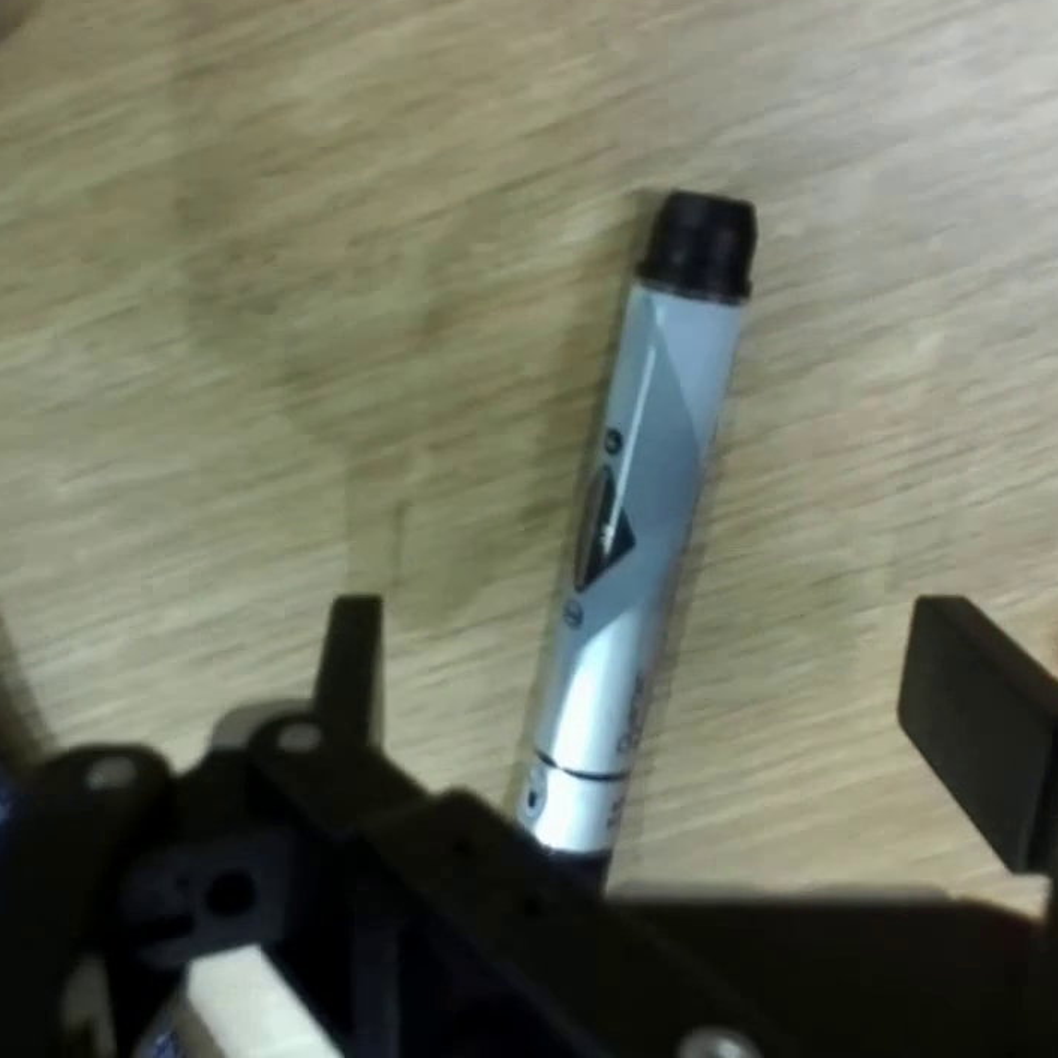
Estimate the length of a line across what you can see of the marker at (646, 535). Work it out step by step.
True span ≈ 1.4 cm
Edge pixels: (585, 521), (686, 545)
Span in the image = sqrt((686 - 585)^2 + (545 - 521)^2) = 104 px
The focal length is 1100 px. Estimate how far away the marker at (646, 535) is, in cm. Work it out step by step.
Depth = focal length * true span / span in the image = 1100 * 1.4 / 104 = 14.8 cm
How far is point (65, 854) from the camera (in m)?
0.10
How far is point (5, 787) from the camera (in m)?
0.17
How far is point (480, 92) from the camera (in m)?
0.15
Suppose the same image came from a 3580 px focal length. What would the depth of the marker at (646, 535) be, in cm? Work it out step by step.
Depth = focal length * true span / span in the image = 3580 * 1.4 / 104 = 48.2 cm
